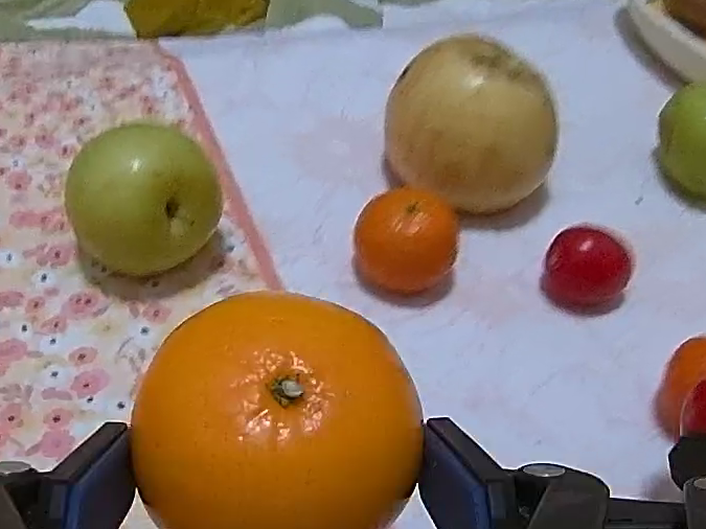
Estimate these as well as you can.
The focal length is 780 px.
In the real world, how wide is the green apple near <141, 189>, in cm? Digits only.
5.1

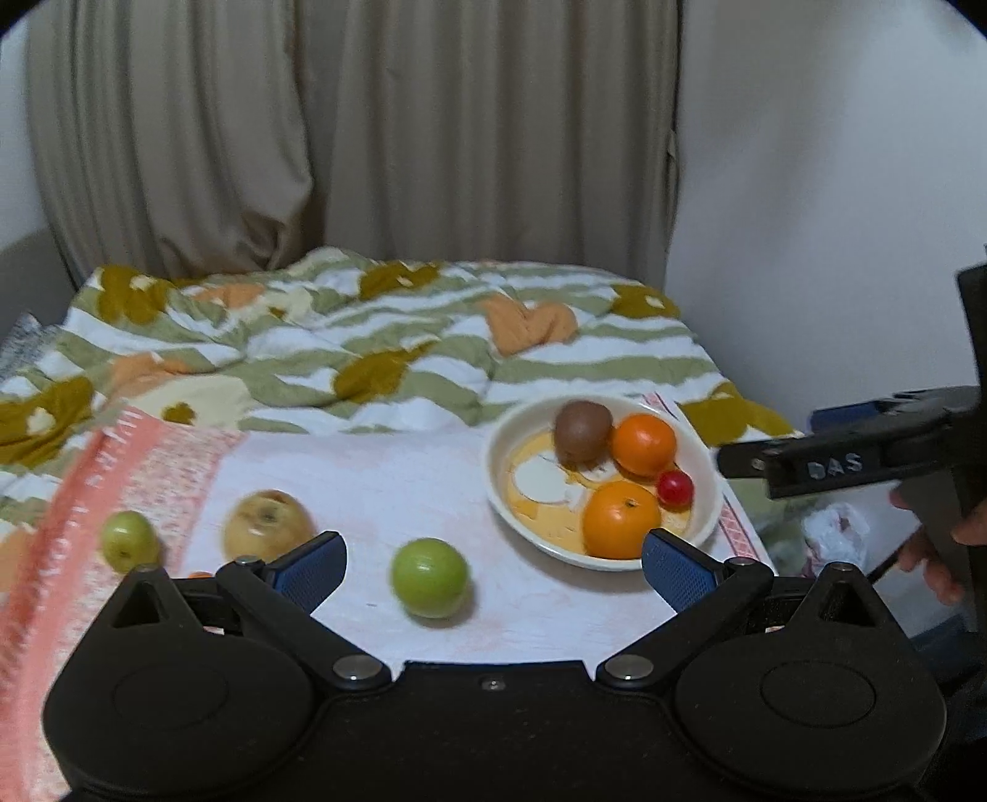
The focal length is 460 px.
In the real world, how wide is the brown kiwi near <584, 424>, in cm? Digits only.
4.9

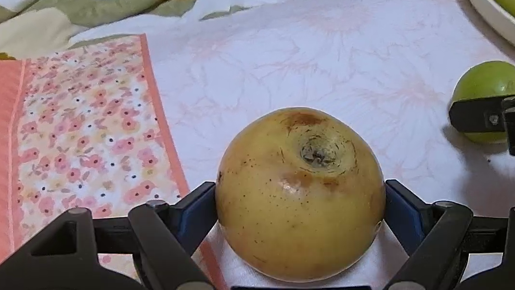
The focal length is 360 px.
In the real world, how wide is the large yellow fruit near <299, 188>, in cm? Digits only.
6.3

